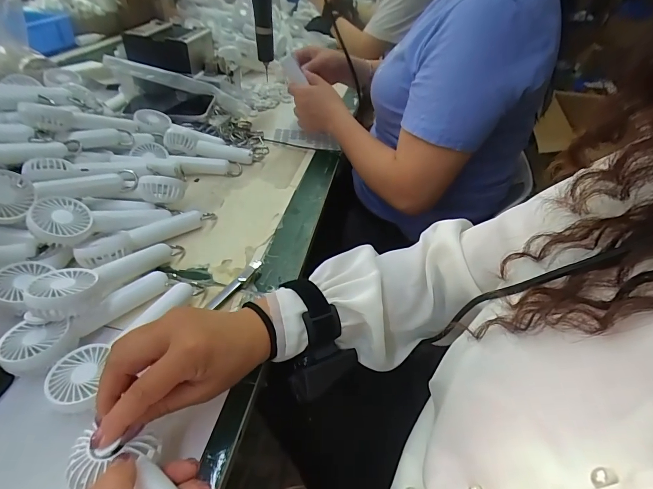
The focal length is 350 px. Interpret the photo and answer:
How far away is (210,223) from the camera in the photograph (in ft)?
1.60

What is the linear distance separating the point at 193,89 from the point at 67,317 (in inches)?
20.12

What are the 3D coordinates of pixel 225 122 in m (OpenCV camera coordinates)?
(-0.195, -0.235, 0.674)

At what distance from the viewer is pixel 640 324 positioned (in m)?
0.17

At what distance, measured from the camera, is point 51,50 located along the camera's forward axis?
3.680 feet

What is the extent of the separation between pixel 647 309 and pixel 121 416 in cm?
30.7

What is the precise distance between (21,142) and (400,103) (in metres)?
0.52

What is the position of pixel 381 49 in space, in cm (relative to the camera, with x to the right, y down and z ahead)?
(17.3, -61.4, 110.0)

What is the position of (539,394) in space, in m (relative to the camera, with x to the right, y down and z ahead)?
(0.120, 0.085, 0.198)

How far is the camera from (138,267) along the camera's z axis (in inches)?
15.52

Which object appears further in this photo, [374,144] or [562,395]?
[374,144]

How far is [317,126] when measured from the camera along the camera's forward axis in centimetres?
65.5

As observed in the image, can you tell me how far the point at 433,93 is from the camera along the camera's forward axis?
457 mm

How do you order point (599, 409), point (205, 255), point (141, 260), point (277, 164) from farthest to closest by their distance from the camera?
point (277, 164), point (205, 255), point (141, 260), point (599, 409)

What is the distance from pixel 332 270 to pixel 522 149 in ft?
1.42

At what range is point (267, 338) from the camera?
0.29 m

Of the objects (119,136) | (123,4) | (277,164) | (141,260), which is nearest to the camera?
(141,260)

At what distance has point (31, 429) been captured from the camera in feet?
0.96

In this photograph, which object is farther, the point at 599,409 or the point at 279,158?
the point at 279,158

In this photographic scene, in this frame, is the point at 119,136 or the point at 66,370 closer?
the point at 66,370

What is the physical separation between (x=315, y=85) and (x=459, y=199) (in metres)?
0.33

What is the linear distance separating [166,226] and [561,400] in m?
0.44

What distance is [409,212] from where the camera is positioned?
0.55 m
